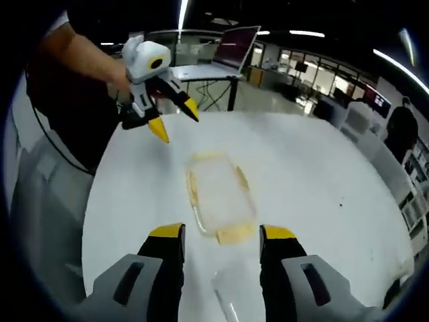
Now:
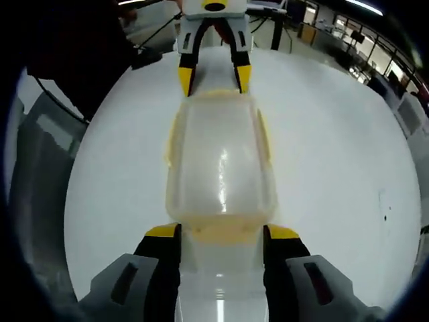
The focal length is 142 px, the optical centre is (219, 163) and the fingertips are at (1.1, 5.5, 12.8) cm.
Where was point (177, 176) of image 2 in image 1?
[198, 210]
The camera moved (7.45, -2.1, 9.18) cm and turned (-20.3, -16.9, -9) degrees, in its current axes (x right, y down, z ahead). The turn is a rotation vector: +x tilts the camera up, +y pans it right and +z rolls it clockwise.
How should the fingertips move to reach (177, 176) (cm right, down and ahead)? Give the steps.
Same point in image 1: (198, 210)
Lens distortion: small
Without the rotation = (198, 210) rotated by (20.3, 16.9, 9) degrees = (238, 157)
Shift in x = 238 - 177 = 61 px
Pixels from centre = 238 - 219 = 19 px
Depth = (focal length · move right - pixels from centre · move ahead) / shift = (142 · 7.45 - 19 · 9.18) / 61 = (1057.9 - 174.42) / 61 = 883.48 / 61 = 14.5 cm
Right of the camera = (x - centre x) · depth / focal length = (177 - 219) · 14.5 / 142 = -4.3 cm
Down from the camera = (y - centre y) · depth / focal length = (176 - 163) · 14.5 / 142 = 1.3 cm
Offset = (right, down, depth) - fingertips = (-4.3, 1.3, 14.5) - (1.1, 5.5, 12.8) = (-5.4, -4.2, 1.7) cm
Between the fingers? no
